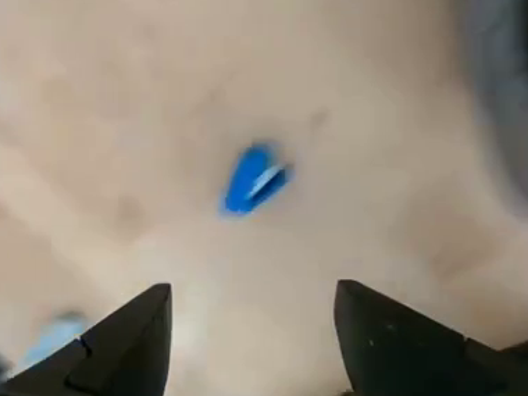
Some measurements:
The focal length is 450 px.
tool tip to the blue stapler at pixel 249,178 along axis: 5.4 inches
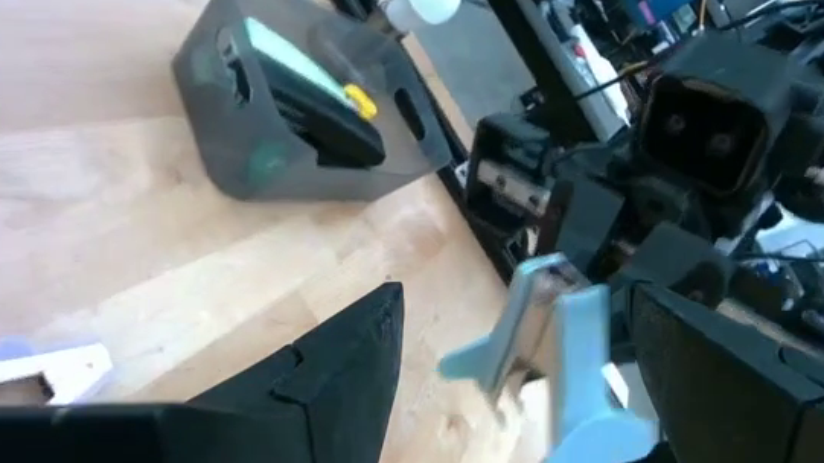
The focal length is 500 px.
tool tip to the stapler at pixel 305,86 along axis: 10.7 inches
